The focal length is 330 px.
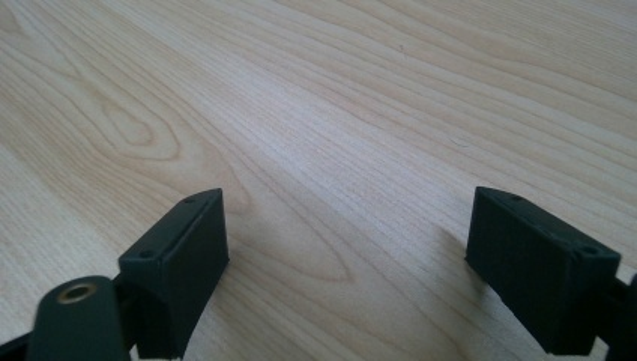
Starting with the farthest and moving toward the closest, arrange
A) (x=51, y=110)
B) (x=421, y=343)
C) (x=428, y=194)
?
(x=51, y=110) → (x=428, y=194) → (x=421, y=343)

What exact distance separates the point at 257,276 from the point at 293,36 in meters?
0.112

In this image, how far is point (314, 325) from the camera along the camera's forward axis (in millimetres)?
92

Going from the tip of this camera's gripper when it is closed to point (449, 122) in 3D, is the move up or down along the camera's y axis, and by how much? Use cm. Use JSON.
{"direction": "up", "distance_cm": 2.9}

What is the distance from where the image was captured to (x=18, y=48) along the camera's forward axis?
0.501 feet

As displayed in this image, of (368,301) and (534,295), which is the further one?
(368,301)

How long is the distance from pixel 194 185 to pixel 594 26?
0.198m

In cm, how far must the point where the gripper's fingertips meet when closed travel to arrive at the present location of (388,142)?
3.0

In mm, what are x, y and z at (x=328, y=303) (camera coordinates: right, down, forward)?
(3, 36, 95)

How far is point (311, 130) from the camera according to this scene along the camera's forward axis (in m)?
0.127

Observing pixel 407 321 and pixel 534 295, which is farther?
pixel 407 321

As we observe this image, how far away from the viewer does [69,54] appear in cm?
15.0

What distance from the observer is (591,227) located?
106 mm

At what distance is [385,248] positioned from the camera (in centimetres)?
10.3

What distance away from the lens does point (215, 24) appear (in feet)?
0.526

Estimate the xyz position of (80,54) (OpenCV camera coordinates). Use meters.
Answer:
(-0.110, -0.058, 0.150)

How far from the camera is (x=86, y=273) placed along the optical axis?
0.328ft

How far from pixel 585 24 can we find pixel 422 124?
0.355ft

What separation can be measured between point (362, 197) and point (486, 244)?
1.68 inches

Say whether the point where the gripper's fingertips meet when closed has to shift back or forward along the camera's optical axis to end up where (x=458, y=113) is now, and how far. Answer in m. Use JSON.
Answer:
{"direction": "forward", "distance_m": 0.019}

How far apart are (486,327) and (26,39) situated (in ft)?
0.741

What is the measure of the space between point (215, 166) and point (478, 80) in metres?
0.115

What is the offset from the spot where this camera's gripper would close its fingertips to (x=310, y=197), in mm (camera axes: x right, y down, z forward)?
(-11, 0, 0)

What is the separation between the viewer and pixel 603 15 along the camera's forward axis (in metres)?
0.162

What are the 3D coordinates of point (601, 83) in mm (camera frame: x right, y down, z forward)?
(122, -41, 139)

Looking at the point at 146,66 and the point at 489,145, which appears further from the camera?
the point at 146,66

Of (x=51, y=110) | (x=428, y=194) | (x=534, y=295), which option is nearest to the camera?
(x=534, y=295)
